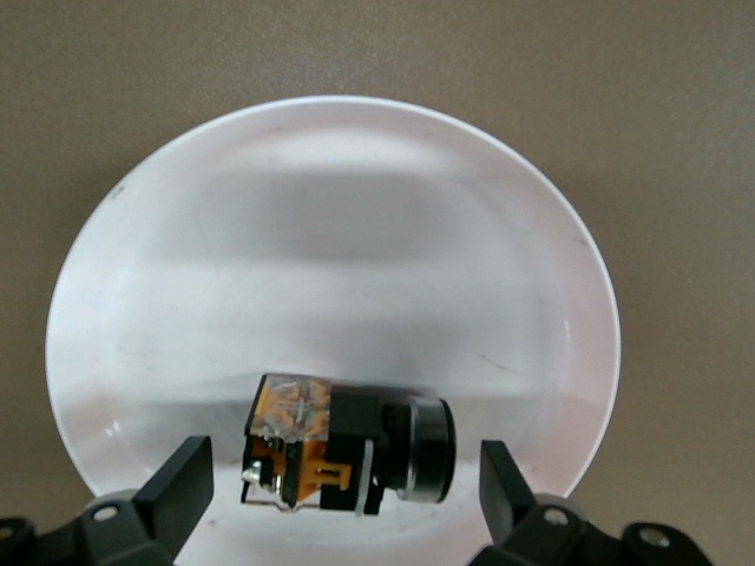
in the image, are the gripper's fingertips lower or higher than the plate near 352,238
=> lower
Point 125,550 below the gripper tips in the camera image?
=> yes
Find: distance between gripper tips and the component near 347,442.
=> 1.1 inches
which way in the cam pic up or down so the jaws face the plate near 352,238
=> up
